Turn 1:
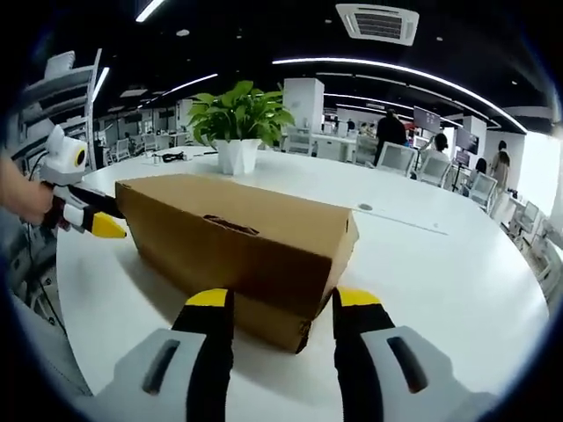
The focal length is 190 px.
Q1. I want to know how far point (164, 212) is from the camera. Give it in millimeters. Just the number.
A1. 127

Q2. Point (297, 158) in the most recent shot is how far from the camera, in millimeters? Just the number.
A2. 966

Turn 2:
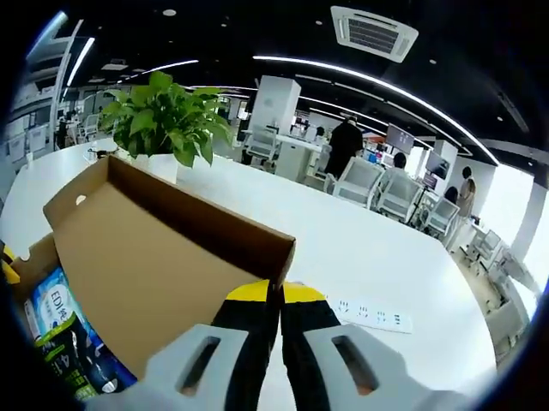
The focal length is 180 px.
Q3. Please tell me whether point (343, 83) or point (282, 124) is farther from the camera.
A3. point (282, 124)

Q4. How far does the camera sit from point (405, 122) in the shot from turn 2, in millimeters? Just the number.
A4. 4237

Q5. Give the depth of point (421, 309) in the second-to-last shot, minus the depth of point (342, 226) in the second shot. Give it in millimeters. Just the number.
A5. -372

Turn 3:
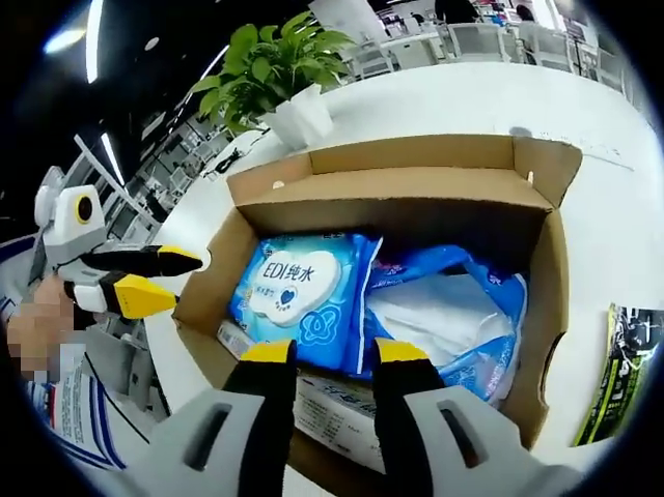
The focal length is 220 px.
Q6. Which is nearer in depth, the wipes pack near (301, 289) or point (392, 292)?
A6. point (392, 292)

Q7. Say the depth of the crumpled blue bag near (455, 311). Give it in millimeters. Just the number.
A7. 105

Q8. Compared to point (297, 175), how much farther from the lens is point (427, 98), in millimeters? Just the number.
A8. 63

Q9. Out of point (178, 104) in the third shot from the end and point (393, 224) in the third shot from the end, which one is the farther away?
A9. point (178, 104) in the third shot from the end

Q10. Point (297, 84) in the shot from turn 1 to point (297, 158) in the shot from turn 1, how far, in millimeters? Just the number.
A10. 5056

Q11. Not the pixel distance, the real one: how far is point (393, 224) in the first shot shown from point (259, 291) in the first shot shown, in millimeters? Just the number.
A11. 382

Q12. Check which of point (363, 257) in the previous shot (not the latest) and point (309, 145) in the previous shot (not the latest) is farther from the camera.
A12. point (309, 145) in the previous shot (not the latest)

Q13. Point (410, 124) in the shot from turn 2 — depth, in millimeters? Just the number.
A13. 4203

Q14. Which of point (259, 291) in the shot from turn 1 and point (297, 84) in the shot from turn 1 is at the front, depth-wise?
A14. point (259, 291) in the shot from turn 1

